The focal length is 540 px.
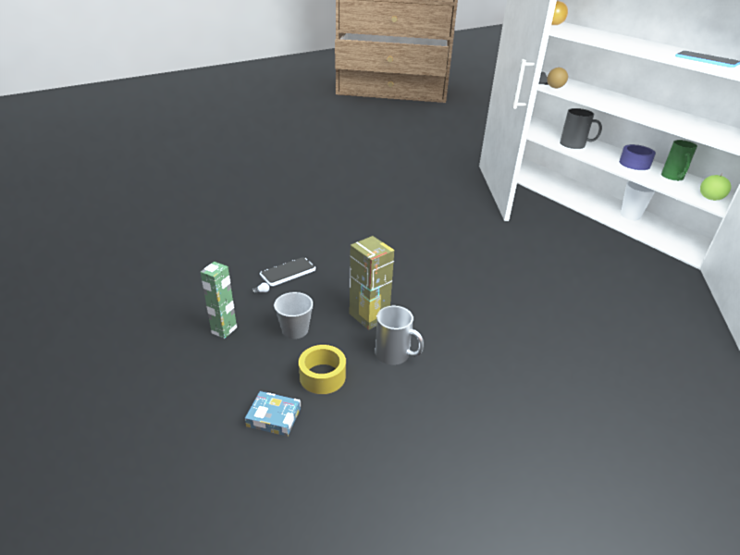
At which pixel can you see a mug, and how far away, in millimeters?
[395,339], 1164 millimeters

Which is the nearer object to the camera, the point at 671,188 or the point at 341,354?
the point at 341,354

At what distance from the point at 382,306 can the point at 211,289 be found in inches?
15.67

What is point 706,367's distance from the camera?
123.7 cm

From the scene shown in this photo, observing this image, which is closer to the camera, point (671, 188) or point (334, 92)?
point (671, 188)

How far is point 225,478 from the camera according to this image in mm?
963

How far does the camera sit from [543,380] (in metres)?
1.186

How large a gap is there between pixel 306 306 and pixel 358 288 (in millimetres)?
133

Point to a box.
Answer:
(218, 299)

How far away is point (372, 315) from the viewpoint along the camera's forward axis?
4.207 feet

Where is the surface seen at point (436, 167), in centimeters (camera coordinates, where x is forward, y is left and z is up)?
(207.9, -25.7, 42.6)

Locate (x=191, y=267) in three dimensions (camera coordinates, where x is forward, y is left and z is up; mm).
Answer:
(1485, 494, 27)

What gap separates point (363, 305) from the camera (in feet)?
4.188

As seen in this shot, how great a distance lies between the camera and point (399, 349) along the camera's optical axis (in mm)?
1183

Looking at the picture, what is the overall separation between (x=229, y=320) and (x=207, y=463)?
36.4 cm

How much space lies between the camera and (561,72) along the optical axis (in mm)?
1742

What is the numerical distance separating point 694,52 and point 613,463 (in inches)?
46.87

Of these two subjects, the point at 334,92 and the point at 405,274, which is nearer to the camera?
the point at 405,274

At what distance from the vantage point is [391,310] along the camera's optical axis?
121.3cm
